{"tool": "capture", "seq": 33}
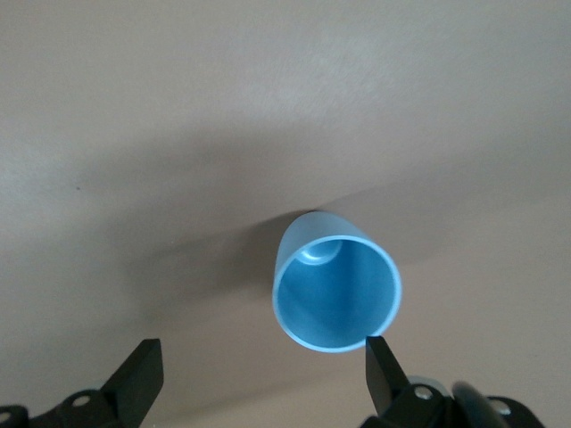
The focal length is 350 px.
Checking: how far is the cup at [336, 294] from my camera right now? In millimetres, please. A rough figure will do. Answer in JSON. {"answer_mm": 272}
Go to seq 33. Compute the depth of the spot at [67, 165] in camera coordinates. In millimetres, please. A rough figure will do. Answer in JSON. {"answer_mm": 281}
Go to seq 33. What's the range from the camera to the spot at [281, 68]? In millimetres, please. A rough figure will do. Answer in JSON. {"answer_mm": 268}
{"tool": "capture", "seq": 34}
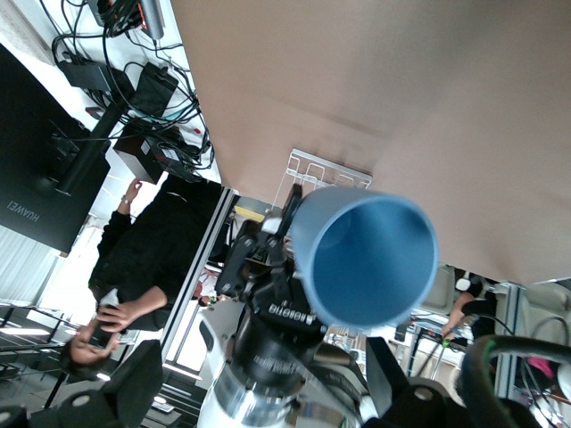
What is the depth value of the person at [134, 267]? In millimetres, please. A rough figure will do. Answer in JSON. {"answer_mm": 1388}
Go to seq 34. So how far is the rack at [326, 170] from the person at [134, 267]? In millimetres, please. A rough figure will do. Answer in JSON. {"answer_mm": 914}
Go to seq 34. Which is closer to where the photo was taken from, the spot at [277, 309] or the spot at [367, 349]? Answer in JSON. {"answer": "spot at [367, 349]"}
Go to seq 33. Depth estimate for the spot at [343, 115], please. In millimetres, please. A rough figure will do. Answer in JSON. {"answer_mm": 280}
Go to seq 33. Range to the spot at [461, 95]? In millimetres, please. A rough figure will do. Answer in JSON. {"answer_mm": 280}
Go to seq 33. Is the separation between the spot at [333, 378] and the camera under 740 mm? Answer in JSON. {"answer": true}
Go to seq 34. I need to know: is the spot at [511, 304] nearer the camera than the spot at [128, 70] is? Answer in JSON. {"answer": false}
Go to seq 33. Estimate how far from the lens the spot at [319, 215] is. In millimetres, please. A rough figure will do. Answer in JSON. {"answer_mm": 285}
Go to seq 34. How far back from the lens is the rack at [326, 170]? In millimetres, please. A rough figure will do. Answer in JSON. {"answer_mm": 939}
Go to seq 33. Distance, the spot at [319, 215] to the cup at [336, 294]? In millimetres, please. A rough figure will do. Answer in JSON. {"answer_mm": 65}
